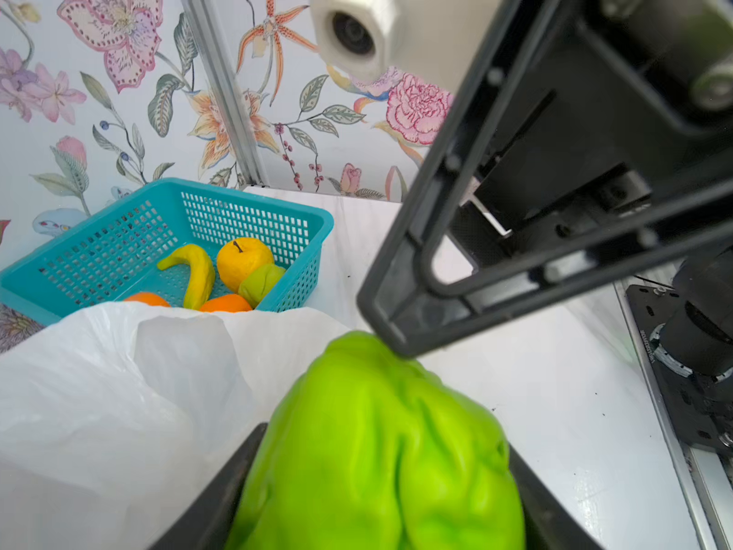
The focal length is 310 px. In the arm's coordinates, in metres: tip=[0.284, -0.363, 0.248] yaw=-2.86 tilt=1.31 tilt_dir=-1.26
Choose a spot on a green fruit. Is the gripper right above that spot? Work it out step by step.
Green fruit: at (259, 283)
Where the gripper would land: (373, 445)
Offset right in the picture ≈ -0.159 m
Offset up in the picture ≈ 0.247 m
Picture right, in the arm's axes = (cos(yaw), sin(yaw)) = (cos(-2.86), sin(-2.86)) = (-0.961, -0.278)
Picture up, in the arm's axes = (-sin(yaw), cos(yaw)) = (0.278, -0.961)
Move = offset right · picture right + offset up · picture up = -0.159 · (-0.961, -0.278) + 0.247 · (0.278, -0.961) = (0.221, -0.193) m
Target = tip + move = (0.284, -0.363) + (0.221, -0.193) = (0.505, -0.556) m
Distance to move = √(0.221² + (-0.193)²) = 0.293 m
Lined up (within 0.02 m)? 0.293 ≥ 0.02, so no
